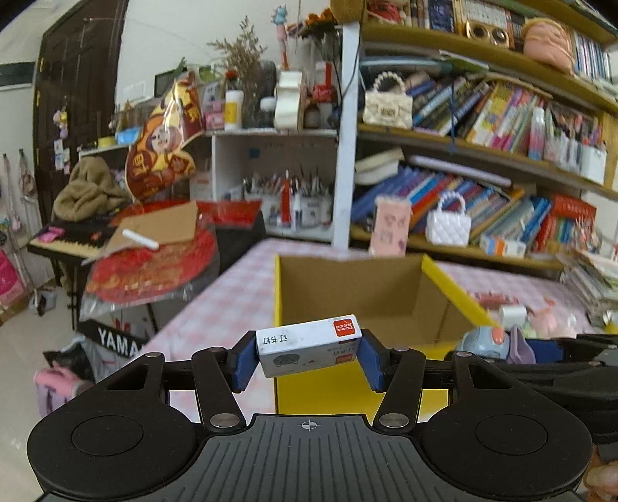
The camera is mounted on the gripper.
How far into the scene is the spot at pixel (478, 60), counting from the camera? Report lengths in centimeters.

Approx. 54.9 cm

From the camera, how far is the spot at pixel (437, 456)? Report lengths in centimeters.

Approx. 4.5 cm

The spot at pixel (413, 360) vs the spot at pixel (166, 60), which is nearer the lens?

The spot at pixel (413, 360)

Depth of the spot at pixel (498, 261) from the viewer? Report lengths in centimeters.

Approx. 71.4 cm

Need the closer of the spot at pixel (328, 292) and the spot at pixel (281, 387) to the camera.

The spot at pixel (281, 387)

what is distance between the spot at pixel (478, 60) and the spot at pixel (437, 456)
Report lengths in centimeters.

Approx. 90.5 cm

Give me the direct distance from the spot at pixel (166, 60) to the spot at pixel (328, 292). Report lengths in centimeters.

Approx. 123.5 cm

